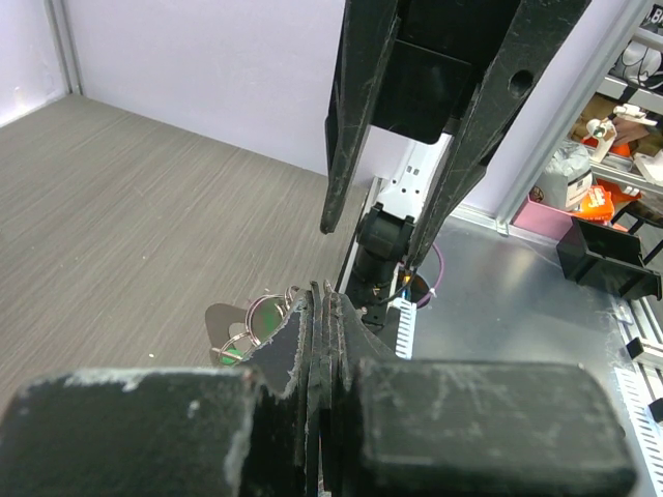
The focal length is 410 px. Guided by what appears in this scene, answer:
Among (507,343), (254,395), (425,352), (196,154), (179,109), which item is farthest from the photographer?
(179,109)

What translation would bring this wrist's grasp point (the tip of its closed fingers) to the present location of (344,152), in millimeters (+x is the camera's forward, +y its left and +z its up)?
(14, -8, 58)

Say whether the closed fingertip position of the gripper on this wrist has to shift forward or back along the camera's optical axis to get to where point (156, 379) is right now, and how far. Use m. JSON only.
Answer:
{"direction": "back", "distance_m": 0.116}

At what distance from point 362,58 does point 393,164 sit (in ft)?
2.42

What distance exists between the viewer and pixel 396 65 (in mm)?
184

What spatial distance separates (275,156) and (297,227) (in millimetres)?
254

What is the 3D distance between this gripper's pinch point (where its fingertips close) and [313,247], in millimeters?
562

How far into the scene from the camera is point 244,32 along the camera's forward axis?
76.4 cm

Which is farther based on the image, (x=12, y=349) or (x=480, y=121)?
(x=12, y=349)

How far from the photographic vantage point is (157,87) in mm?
876

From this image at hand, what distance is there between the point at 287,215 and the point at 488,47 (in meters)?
0.61

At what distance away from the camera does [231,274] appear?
62.5 centimetres

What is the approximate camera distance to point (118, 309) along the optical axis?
54.2 centimetres

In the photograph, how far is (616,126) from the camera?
3.798ft

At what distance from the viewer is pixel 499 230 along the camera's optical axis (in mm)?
868

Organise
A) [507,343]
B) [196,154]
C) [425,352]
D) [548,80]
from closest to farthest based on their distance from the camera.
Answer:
[425,352]
[507,343]
[548,80]
[196,154]

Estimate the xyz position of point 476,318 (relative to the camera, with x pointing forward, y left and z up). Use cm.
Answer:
(67.0, -23.7, -11.2)

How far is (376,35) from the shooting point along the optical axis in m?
0.15

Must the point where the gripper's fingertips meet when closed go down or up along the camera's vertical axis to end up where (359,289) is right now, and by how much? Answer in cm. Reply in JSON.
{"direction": "down", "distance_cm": 4.3}

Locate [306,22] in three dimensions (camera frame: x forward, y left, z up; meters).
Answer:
(0.729, 0.048, 0.413)

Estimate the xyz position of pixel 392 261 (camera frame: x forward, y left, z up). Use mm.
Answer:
(593, -87, -16)

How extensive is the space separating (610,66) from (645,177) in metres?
0.70

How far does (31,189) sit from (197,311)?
0.37 metres

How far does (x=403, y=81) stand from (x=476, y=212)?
2.467ft

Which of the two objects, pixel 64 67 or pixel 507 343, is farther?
pixel 64 67

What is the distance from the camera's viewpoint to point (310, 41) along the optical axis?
74.8 centimetres

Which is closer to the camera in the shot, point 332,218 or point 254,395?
point 254,395
